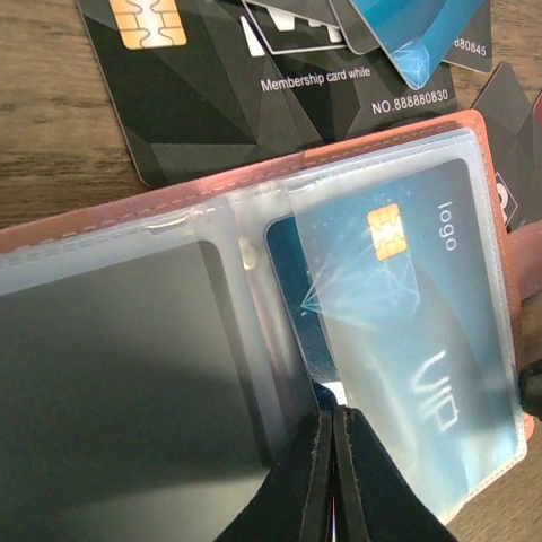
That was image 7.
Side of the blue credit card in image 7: right.
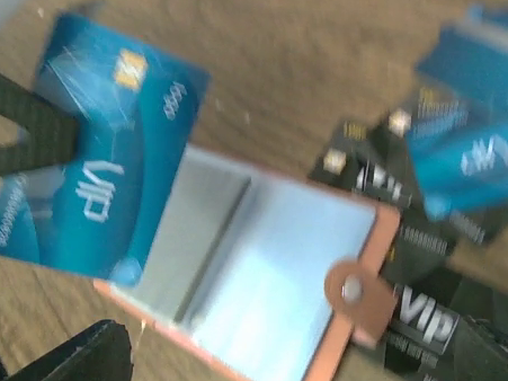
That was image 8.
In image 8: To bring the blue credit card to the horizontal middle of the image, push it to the right.
